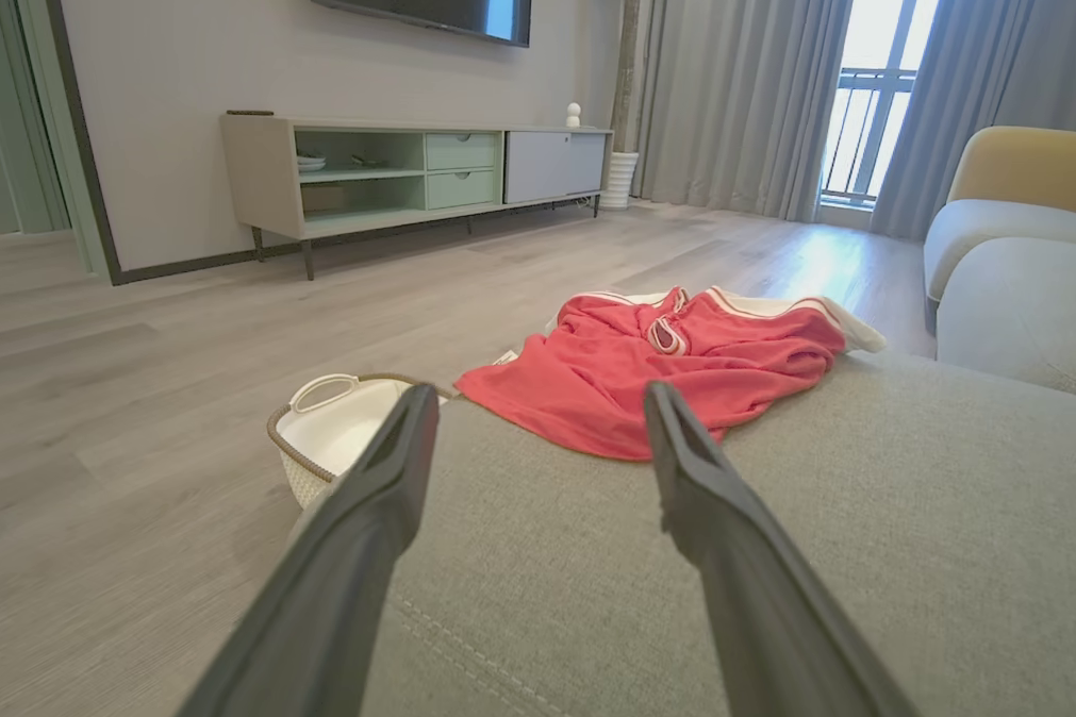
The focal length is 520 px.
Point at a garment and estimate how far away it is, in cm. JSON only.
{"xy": [743, 351], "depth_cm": 38.6}
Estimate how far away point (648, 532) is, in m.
0.265
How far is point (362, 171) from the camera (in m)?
1.892
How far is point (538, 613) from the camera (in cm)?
23.4
